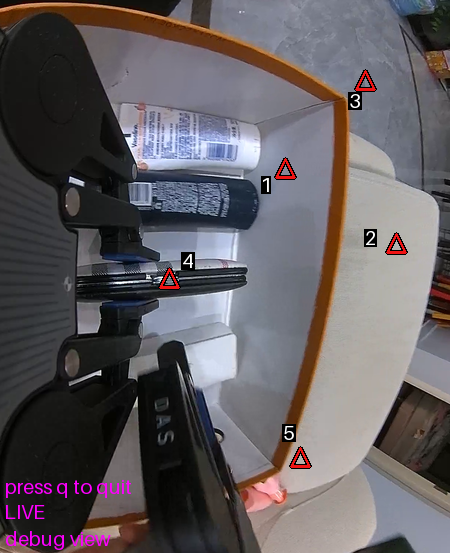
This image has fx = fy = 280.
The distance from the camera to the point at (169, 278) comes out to 5.2 in.
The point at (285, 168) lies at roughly 7.5 in from the camera.
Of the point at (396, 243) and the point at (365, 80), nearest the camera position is the point at (396, 243).
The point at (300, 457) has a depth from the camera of 15.3 in.
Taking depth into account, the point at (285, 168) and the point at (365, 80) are 49.1 in apart.
